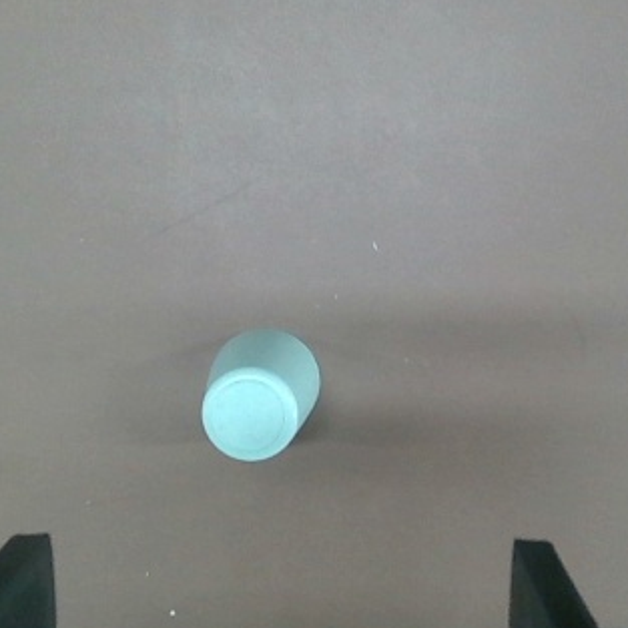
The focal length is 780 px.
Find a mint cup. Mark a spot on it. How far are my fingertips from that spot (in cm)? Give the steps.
Where the fingertips would meet: at (290, 558), depth: about 16.4 cm
Mint cup: at (263, 382), depth: about 44.9 cm
Forward = object depth - fingertip depth = 44.9 - 16.4 = 28.5 cm
Right of the fingertips: about -3.4 cm
Down from the fingertips: about 0.2 cm
Total distance = sqrt(forward^2 + right^2 + down^2) = sqrt(28.5^2 + (-3.4)^2 + 0.2^2) = 28.7 cm
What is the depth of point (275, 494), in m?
0.54
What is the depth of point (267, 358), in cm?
47.6
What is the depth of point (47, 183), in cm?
52.1
